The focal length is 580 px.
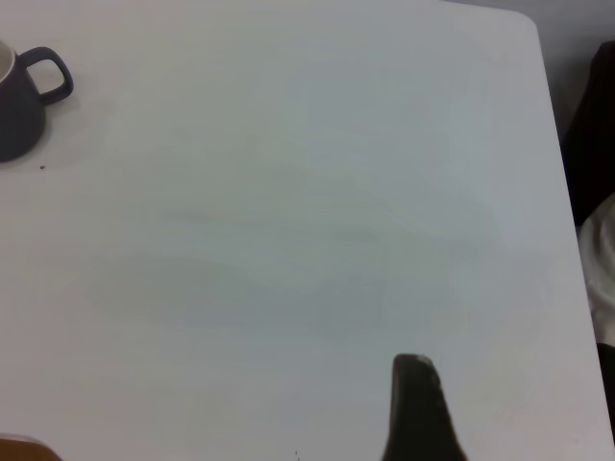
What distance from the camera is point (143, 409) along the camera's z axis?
460 mm

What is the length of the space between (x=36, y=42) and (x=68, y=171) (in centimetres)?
18.6

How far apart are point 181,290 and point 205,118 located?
0.654ft

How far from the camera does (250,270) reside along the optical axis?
52.9 cm

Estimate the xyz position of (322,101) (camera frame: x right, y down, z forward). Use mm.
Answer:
(22, -147, 641)

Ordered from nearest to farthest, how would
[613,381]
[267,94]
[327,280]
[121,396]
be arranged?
[121,396], [327,280], [267,94], [613,381]

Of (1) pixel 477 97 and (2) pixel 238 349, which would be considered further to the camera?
(1) pixel 477 97

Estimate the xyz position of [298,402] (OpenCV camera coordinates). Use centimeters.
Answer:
(-0.3, 13.5, 47.1)

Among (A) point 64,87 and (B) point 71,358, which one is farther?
(A) point 64,87

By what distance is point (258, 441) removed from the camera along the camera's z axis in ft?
1.490

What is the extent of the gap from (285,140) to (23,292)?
286 mm

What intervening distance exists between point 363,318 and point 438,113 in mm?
263

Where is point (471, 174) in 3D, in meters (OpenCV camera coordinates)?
(0.174, -0.063, 0.605)

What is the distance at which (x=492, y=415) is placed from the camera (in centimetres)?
47.9

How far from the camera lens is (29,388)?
1.514 feet

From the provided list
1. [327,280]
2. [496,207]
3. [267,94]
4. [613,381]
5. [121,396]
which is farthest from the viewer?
[613,381]

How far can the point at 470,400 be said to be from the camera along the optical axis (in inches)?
19.03

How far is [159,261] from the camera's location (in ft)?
1.727

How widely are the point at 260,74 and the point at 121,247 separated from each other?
256 mm

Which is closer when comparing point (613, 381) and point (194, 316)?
point (194, 316)

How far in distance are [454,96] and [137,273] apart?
0.394 meters

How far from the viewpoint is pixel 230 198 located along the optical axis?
22.32 inches

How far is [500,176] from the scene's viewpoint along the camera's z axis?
1.990 feet
